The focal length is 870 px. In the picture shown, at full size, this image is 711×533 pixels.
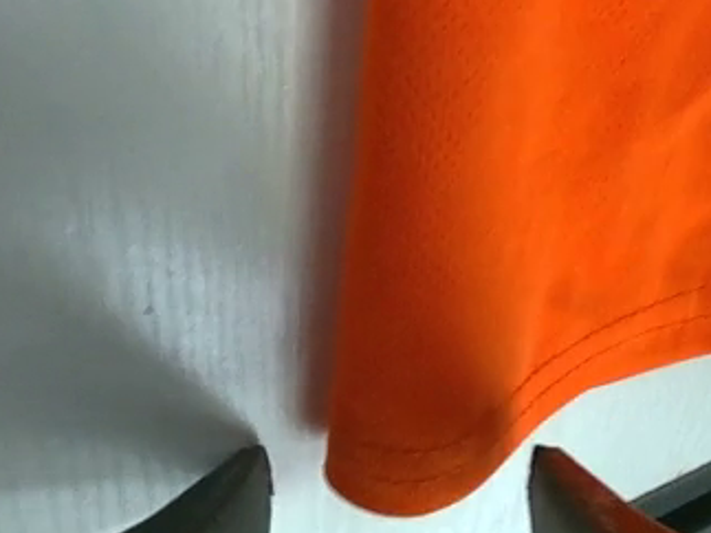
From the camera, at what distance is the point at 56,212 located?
4.05 inches

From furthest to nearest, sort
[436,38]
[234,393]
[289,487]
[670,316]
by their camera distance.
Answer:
1. [670,316]
2. [289,487]
3. [234,393]
4. [436,38]

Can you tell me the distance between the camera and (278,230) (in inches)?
4.74

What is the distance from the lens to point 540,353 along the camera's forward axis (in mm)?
155

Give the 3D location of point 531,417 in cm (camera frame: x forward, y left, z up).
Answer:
(16.2, -3.4, -2.9)

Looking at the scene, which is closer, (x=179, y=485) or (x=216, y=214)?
(x=216, y=214)

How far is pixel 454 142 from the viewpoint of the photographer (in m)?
0.115

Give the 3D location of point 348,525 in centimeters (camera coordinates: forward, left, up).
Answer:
(17.0, 0.1, -5.2)

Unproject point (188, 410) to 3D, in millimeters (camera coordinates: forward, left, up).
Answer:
(131, 25, -22)

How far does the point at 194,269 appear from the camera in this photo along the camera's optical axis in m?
0.117

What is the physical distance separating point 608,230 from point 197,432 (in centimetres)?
7.8

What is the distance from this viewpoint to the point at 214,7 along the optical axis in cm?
9.9

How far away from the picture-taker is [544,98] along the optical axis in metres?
0.123

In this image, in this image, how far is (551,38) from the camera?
0.118 m

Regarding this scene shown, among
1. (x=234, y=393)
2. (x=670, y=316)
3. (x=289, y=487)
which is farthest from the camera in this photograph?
(x=670, y=316)

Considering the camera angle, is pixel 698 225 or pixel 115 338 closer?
pixel 115 338

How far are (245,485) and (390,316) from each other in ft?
0.107

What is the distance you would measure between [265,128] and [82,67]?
2.4 cm

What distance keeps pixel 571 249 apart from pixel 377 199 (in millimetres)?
45

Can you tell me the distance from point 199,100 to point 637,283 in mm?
97

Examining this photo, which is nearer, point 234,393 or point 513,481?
point 234,393

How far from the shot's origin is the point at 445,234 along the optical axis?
0.399 ft

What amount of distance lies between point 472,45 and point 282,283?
0.042 meters
